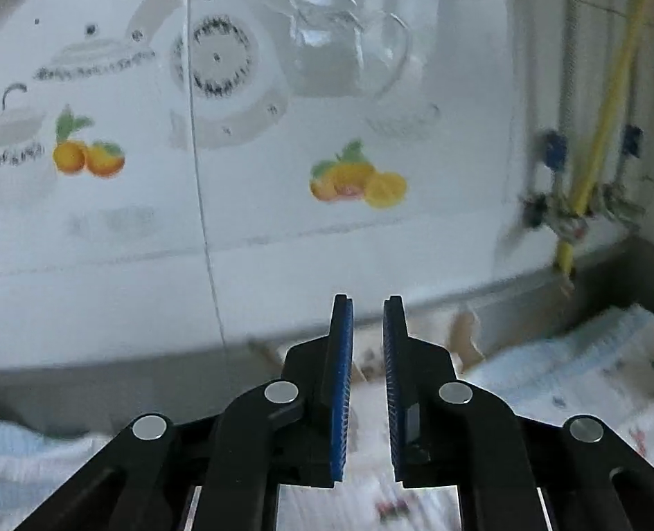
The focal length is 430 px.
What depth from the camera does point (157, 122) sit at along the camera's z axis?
31.2 centimetres

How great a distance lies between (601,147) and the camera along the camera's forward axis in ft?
1.414

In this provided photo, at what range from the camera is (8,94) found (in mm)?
256

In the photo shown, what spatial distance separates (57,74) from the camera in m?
0.266

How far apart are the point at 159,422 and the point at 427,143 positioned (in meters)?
0.377

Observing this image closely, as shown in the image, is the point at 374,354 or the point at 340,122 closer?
the point at 340,122

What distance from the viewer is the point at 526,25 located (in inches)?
14.57

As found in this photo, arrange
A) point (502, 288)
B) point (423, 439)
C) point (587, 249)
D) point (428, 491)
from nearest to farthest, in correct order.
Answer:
point (423, 439) → point (428, 491) → point (502, 288) → point (587, 249)

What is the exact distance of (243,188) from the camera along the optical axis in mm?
360

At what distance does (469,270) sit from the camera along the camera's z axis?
48.8 cm

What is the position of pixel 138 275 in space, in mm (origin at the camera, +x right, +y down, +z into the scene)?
(-172, 13, 363)

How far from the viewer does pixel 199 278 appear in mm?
384

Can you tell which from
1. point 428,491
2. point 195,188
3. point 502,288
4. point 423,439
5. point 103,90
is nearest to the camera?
point 423,439

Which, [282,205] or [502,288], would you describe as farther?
[502,288]

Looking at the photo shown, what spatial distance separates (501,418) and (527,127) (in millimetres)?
444

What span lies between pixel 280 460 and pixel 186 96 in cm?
30.8

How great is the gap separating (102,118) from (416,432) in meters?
0.329

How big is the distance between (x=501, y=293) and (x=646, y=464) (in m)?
0.471

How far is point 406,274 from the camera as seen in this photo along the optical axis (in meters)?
0.458

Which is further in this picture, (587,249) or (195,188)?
(587,249)

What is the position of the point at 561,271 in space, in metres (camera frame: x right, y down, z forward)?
(0.321, 0.017, 0.527)

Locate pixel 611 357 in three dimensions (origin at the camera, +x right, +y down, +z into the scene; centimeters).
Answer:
(39.4, 14.6, 49.9)

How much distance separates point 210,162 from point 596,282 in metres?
0.565
